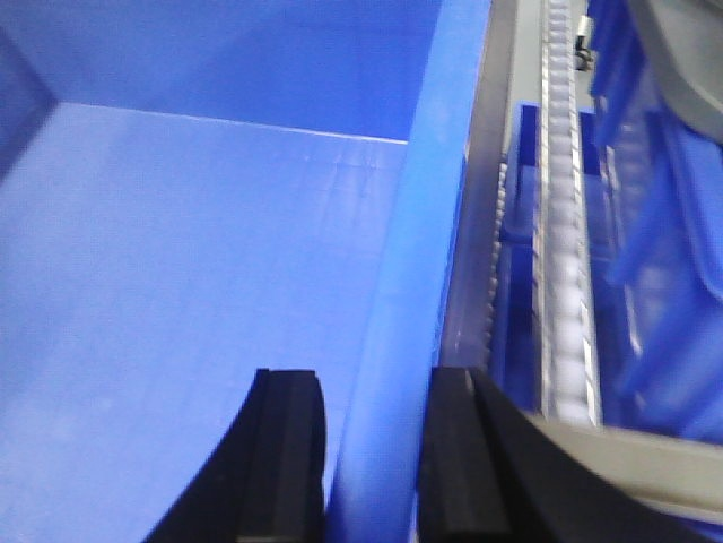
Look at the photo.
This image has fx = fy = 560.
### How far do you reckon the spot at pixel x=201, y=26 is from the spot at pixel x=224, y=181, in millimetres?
Just about 90 mm.

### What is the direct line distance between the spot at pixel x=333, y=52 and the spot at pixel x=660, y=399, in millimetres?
~290 mm

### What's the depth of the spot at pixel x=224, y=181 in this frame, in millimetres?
Close to 353 mm.

